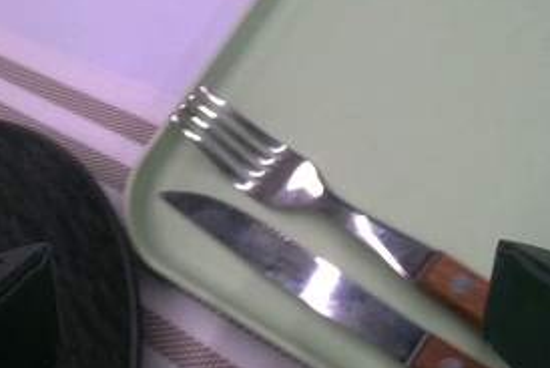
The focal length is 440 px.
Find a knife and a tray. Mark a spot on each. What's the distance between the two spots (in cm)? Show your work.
Knife: pixel (294, 268), depth: about 15.3 cm
Tray: pixel (460, 101), depth: about 16.3 cm
Difference in the image plane: about 8.9 cm
Depth difference = 16.3 - 15.3 = 1.0 cm
Distance = sqrt(difference in the image plane^2 + depth difference^2) = sqrt(8.9^2 + 1.0^2) = 9.0 cm
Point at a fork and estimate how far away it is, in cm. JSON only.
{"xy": [267, 169], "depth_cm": 17.1}
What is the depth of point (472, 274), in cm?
13.1
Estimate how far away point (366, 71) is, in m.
0.176
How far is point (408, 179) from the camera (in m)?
0.157
